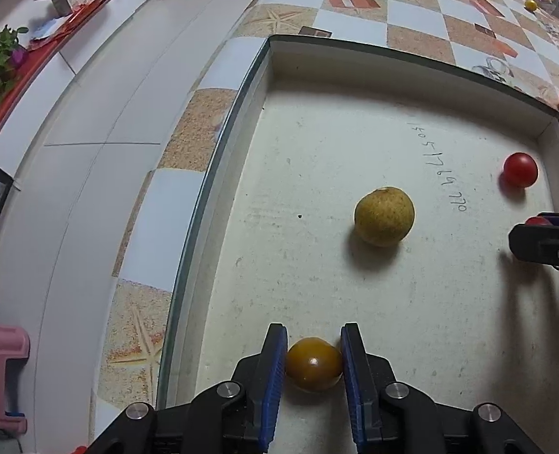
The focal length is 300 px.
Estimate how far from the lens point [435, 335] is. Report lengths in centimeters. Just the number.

11.8

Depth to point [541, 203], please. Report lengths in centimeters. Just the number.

14.0

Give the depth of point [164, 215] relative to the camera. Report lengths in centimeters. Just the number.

15.4

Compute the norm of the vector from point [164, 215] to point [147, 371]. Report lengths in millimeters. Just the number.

80

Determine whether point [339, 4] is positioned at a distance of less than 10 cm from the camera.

No

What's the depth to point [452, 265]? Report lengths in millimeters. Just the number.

130

